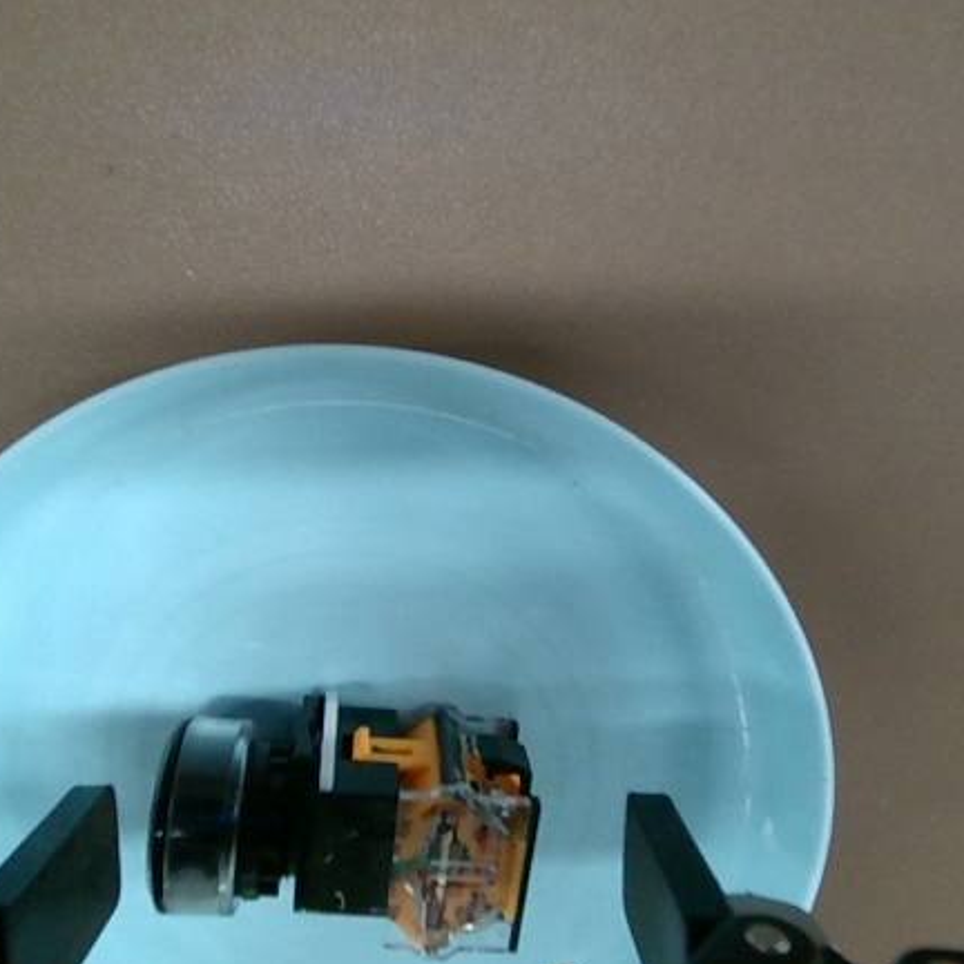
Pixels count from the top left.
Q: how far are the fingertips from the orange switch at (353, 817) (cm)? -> The distance separating the orange switch at (353, 817) from the fingertips is 1.4 centimetres.
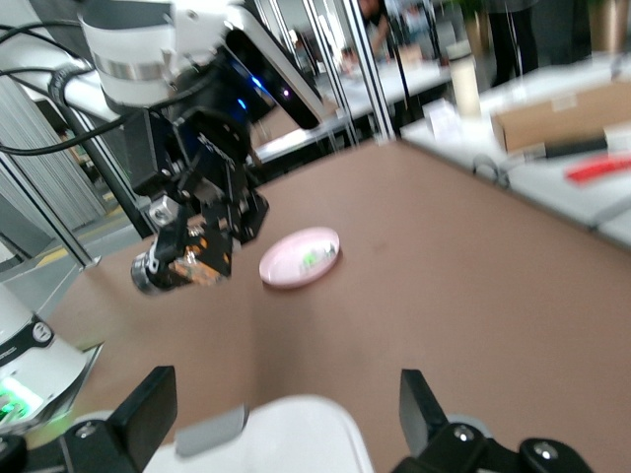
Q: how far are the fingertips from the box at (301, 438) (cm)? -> The distance separating the box at (301, 438) from the fingertips is 18.4 centimetres.
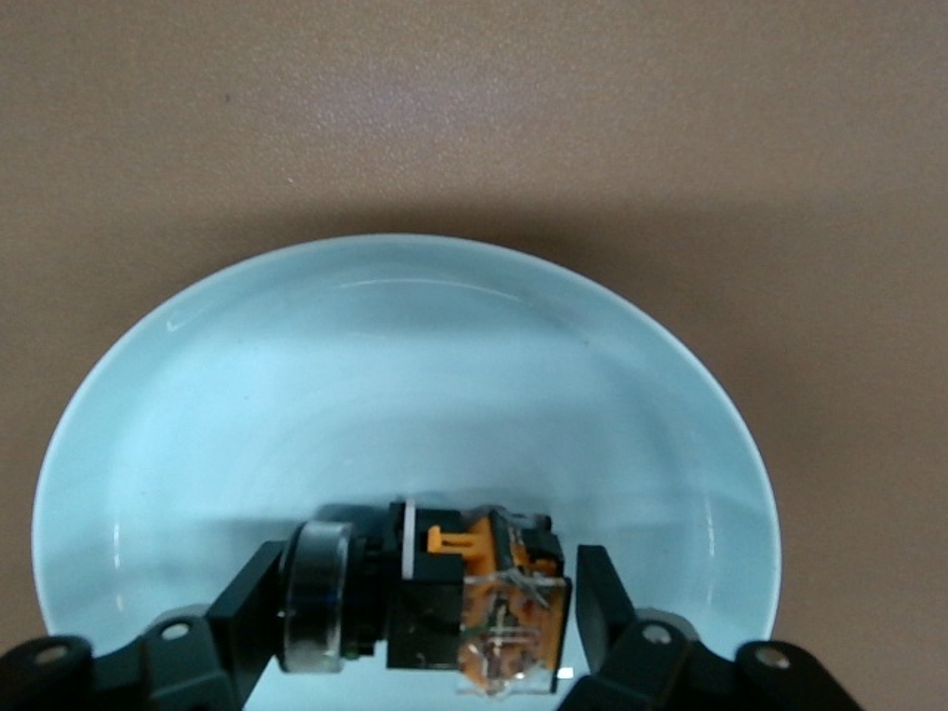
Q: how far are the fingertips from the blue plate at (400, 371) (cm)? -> The distance separating the blue plate at (400, 371) from the fingertips is 6.1 centimetres.
